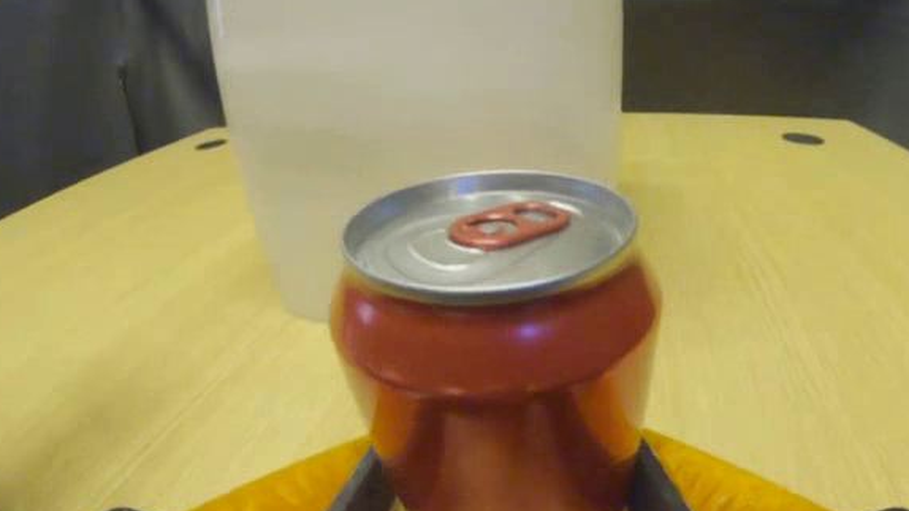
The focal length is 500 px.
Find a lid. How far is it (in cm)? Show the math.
Position in the image: (490, 236)
Edge pixels: (342, 248), (636, 227)
Apparent span = √((636 - 342)² + (248 - 227)²) = 295 px
Real span ≈ 5.6 cm
Distance from the camera = focal length · real span / apparent span = 500 · 5.6 / 295 = 9.5 cm
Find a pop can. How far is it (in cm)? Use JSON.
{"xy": [498, 299], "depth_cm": 7.7}
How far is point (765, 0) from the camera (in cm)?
56.8
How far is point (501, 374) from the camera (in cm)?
7.6
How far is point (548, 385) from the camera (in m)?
0.077
